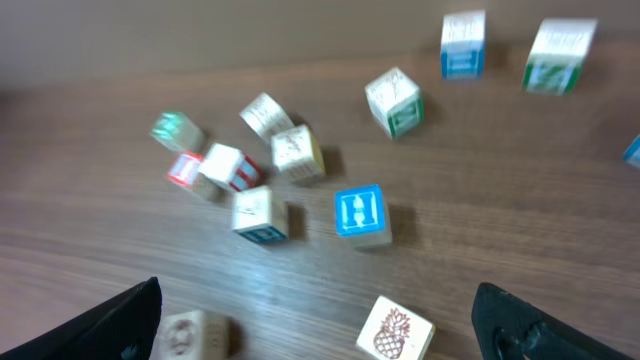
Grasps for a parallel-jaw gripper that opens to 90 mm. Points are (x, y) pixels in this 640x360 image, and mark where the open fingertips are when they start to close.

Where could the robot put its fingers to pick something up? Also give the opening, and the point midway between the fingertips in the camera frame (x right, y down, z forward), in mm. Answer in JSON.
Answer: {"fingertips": [[330, 227], [406, 215]], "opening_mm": 53, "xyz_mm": [35, 29, 223]}

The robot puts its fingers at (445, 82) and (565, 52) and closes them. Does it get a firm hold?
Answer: No

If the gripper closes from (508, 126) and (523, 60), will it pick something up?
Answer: No

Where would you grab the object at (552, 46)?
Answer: [[512, 61], [600, 70]]

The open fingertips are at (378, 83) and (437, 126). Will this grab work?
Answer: Yes

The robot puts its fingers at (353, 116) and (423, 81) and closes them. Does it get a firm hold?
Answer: Yes

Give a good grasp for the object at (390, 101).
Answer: [[367, 128], [424, 91]]

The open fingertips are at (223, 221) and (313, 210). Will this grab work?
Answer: Yes

